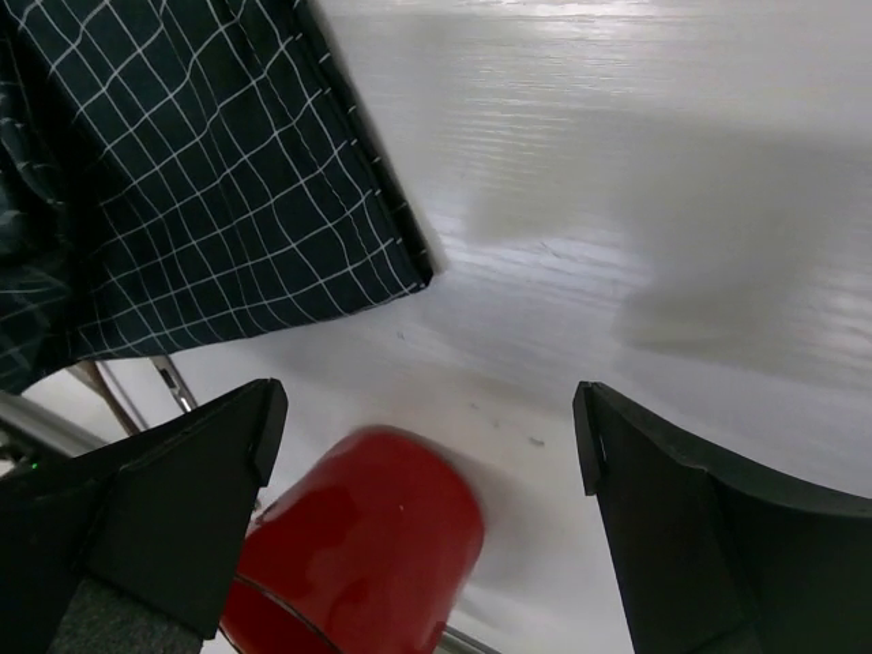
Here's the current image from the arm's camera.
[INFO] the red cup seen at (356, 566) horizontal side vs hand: Left
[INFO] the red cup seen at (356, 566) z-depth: 18 cm
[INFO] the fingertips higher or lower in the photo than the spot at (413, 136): Lower
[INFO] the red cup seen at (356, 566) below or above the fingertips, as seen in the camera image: Below
